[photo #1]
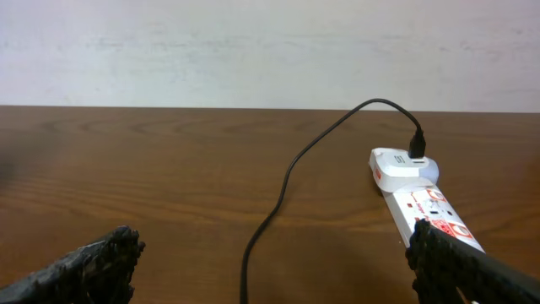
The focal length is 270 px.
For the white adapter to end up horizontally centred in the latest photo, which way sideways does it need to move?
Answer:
left
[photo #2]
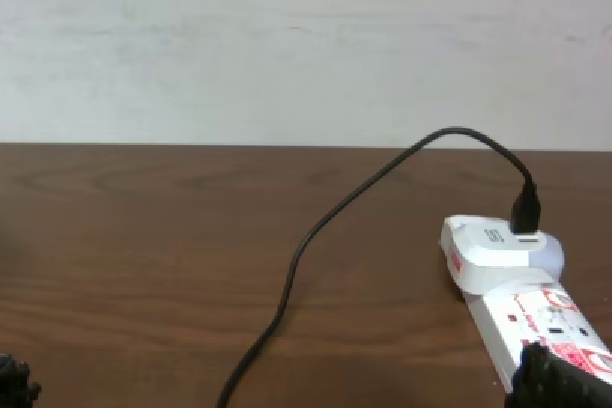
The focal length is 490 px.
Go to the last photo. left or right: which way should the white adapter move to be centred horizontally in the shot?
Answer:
left
